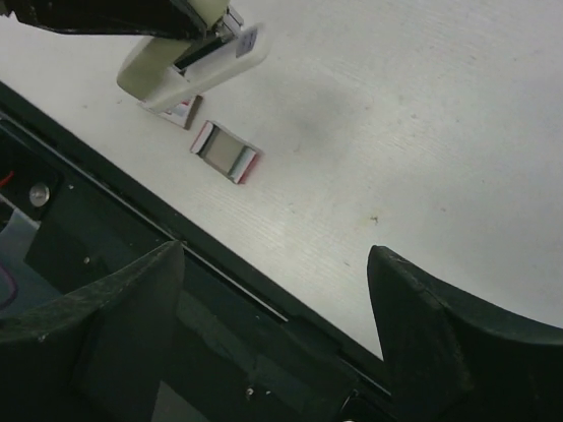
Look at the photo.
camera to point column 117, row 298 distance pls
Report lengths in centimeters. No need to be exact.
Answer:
9 cm.
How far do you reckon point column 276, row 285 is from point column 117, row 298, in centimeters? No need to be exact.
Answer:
32 cm.
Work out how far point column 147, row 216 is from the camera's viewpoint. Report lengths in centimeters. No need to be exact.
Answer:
45 cm.
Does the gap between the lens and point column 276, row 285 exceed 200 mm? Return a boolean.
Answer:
True
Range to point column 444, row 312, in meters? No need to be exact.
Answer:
0.08 m.
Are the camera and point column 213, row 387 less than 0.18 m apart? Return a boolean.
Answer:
False
